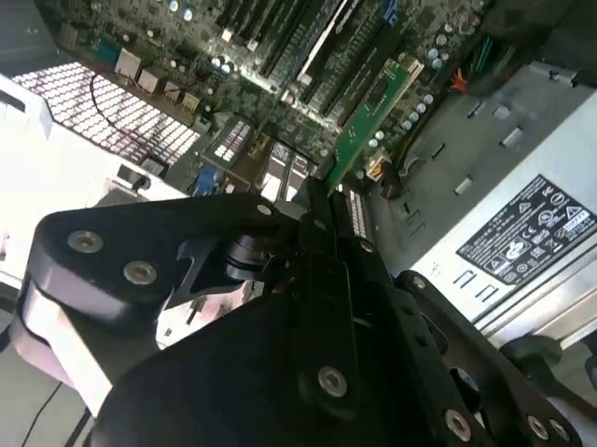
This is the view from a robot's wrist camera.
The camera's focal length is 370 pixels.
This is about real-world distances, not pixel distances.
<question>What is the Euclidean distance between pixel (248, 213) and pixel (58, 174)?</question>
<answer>39.0cm</answer>
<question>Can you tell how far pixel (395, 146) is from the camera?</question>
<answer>34.0cm</answer>
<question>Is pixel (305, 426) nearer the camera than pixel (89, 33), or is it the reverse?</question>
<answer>Pixel (305, 426)</answer>
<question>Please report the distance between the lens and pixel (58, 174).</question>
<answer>40.9cm</answer>
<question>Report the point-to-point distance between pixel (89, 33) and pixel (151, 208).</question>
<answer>29.7cm</answer>
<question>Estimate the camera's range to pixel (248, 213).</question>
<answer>11.5cm</answer>
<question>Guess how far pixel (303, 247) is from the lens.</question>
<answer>11.0cm</answer>
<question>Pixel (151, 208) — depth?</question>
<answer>9.3cm</answer>
